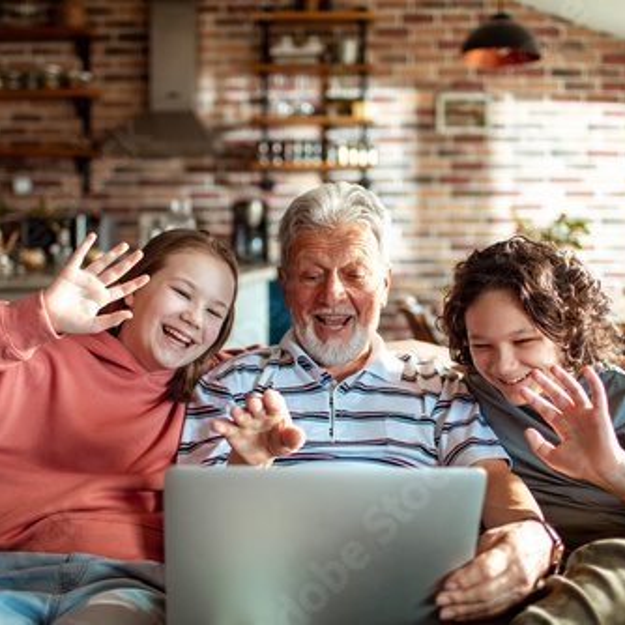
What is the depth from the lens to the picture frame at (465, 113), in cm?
565.2
